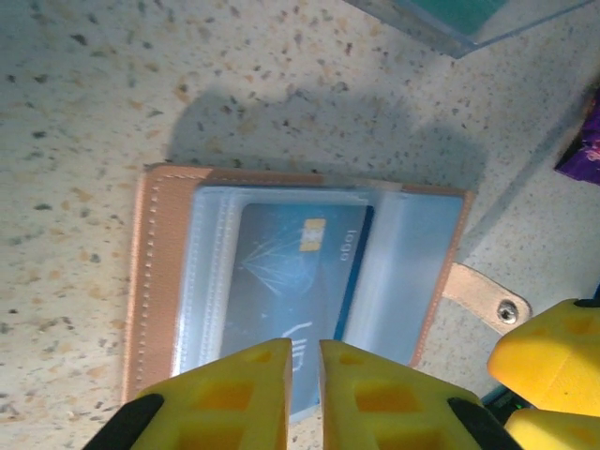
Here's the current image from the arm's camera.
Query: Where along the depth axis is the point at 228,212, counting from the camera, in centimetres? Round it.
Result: The depth is 10 cm.
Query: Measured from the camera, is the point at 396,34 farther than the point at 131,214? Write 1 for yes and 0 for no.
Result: 1
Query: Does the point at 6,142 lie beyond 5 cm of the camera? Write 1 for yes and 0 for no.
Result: 1
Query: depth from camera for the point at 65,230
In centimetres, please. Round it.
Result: The depth is 8 cm.
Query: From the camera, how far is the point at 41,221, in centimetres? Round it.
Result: Depth: 8 cm.
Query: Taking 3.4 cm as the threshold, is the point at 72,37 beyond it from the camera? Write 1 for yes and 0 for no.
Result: 1
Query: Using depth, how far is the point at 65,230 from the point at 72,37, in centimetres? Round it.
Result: Looks like 4 cm.
